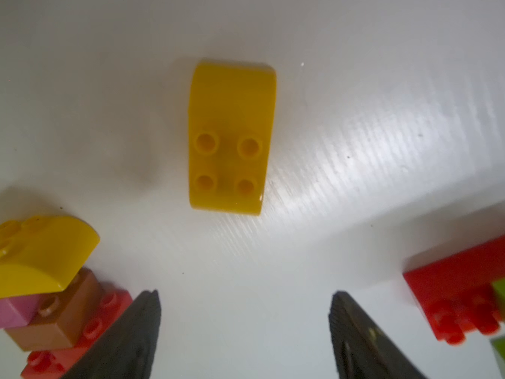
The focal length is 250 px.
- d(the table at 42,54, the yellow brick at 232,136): 9 cm.
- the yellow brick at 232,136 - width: 3 cm.
